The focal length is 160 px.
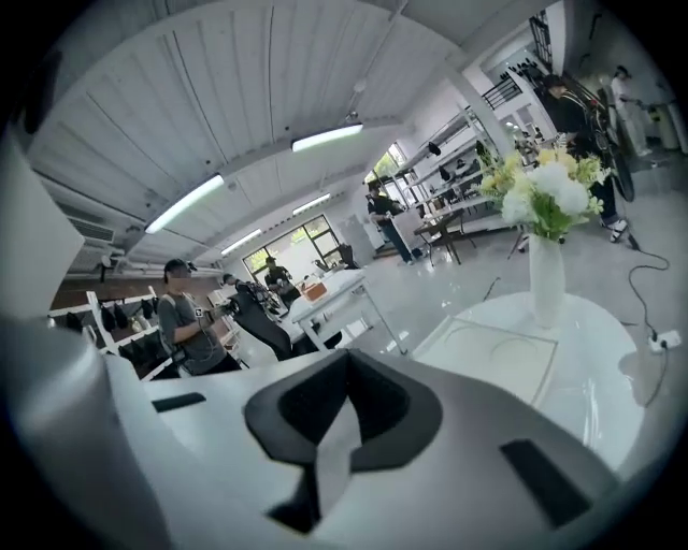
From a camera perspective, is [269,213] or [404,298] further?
[269,213]

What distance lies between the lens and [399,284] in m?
2.616

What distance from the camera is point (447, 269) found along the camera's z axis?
2093 millimetres

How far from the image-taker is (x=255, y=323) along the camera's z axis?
1104 millimetres

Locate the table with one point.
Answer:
(558, 353)

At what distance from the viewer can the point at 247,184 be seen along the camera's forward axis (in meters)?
2.401

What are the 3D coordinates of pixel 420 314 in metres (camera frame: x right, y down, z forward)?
(0.752, 0.468, 1.586)

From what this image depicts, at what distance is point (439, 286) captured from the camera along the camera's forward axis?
6.092ft

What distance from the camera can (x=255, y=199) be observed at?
9.765 feet

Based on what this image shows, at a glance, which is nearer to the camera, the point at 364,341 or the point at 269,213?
the point at 364,341

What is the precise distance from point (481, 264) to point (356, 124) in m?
2.623

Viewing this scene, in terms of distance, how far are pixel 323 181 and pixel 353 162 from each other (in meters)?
0.943

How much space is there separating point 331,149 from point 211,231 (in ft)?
10.276

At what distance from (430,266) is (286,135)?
3040 mm

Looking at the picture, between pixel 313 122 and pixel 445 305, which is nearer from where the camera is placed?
pixel 445 305

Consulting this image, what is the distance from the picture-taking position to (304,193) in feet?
12.388

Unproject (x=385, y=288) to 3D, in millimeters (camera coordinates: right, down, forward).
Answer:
(633, 327, 2785)

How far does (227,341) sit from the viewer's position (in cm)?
267.0
